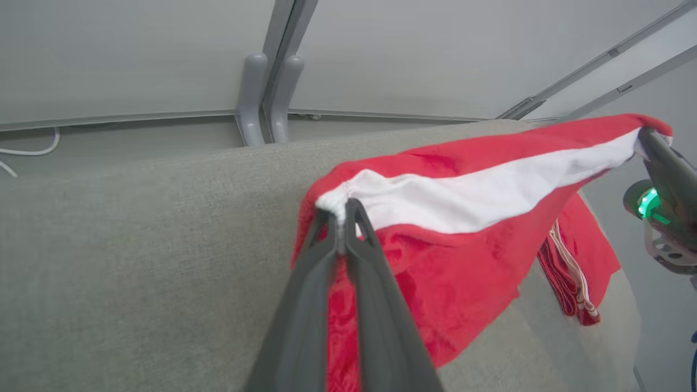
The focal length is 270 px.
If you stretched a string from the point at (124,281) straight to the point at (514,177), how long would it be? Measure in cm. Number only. 27.7
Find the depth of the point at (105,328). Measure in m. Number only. 0.164
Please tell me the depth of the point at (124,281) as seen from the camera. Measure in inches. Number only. 7.1
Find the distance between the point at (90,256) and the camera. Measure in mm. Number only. 177
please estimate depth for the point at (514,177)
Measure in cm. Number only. 18.3
